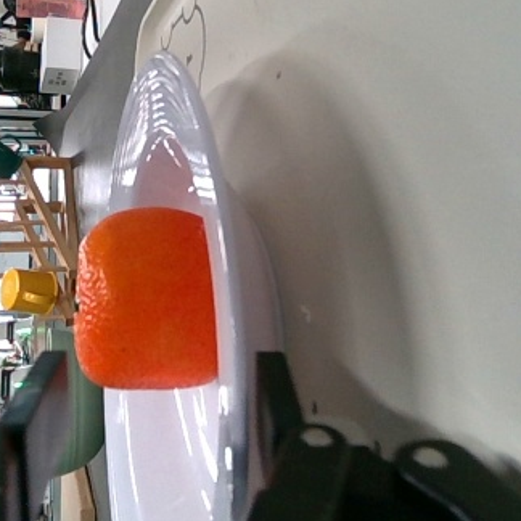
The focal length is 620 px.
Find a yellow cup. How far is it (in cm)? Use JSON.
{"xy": [26, 290], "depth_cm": 94.7}
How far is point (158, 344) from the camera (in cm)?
20.8
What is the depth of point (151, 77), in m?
0.240
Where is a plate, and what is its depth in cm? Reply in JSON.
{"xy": [184, 468], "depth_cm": 25.6}
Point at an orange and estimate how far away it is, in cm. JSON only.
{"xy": [143, 322], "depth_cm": 20.7}
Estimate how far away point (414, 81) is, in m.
0.131
